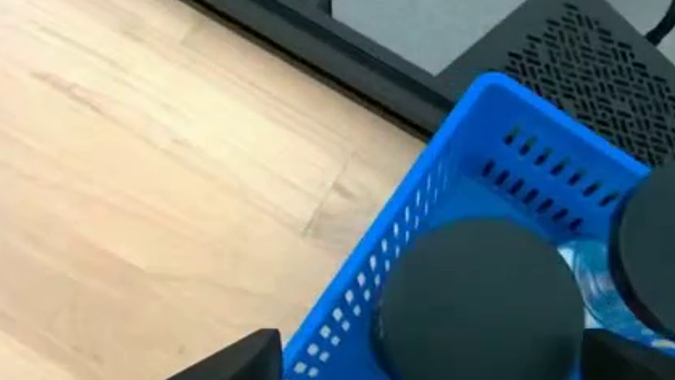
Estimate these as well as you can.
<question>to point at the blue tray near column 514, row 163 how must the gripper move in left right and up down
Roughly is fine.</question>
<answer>42 millimetres right and 19 millimetres up.</answer>
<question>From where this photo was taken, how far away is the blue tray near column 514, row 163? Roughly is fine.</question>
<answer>Approximately 204 millimetres.</answer>
